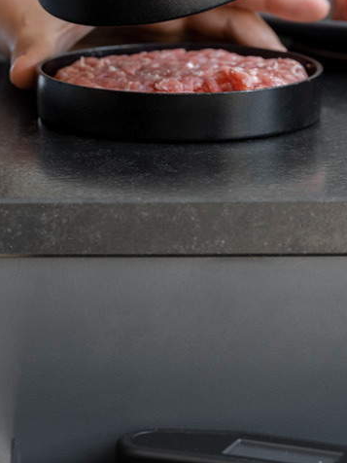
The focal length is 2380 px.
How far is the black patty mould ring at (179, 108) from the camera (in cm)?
94.5
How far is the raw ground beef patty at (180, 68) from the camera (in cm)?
97.3
